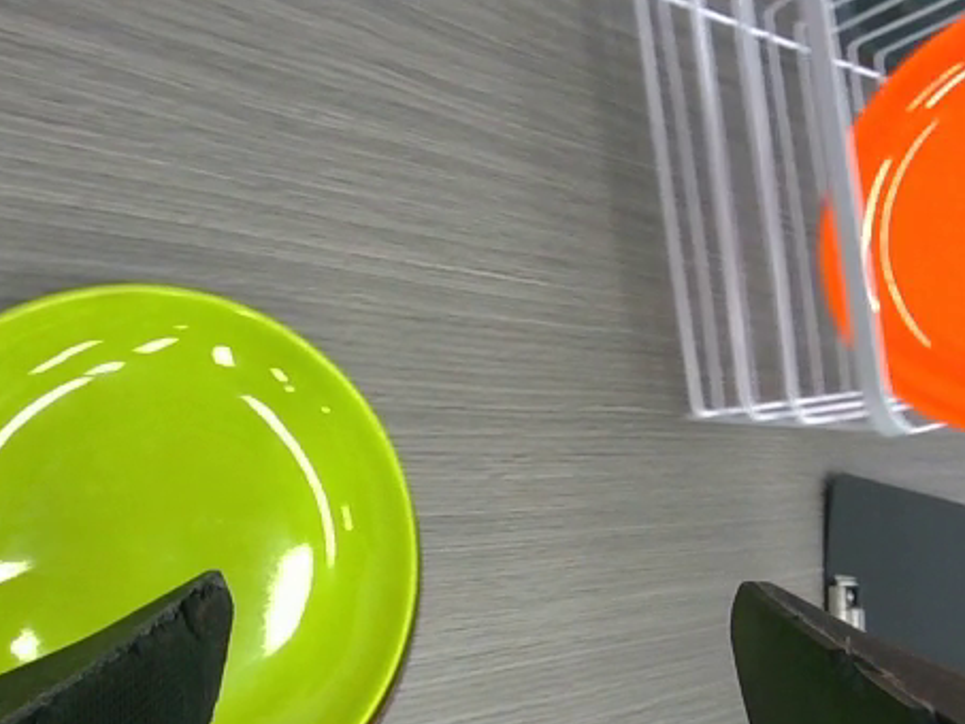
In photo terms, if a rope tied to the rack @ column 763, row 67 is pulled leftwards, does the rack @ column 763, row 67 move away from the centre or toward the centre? toward the centre
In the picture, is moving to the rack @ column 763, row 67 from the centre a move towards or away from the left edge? away from
